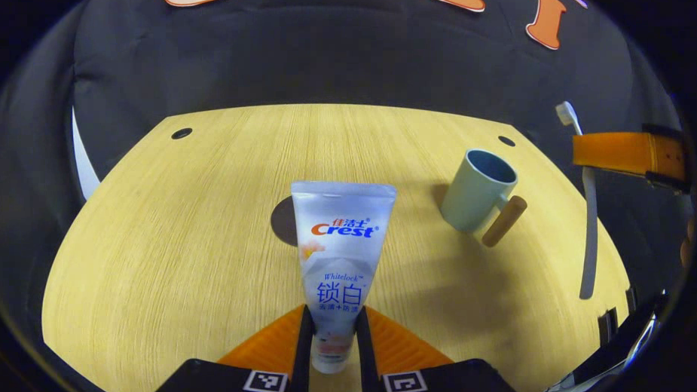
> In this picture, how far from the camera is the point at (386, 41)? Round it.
around 48cm
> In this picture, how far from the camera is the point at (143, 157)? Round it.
around 42cm
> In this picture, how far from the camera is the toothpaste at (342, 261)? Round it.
around 11cm
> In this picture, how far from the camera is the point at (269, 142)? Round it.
around 48cm
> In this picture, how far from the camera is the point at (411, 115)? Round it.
around 63cm
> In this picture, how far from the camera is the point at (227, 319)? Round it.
around 20cm
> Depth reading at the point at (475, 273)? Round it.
around 27cm
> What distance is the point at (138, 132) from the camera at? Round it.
around 50cm
